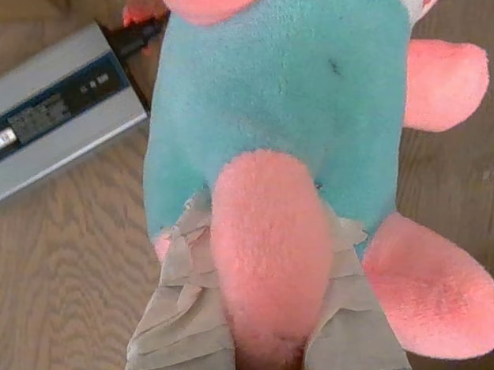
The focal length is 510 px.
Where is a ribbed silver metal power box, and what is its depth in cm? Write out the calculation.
Position in the image: (62, 104)
Endpoints: (1, 77), (54, 171)
Size in the image = √((54 − 1)² + (171 − 77)²) = 108 px
True size ≈ 10.4 cm
Depth = focal length × true size / size in the image = 510 × 10.4 / 108 = 49.1 cm
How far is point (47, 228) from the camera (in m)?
0.572
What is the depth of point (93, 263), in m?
0.575
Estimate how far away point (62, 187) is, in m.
0.565
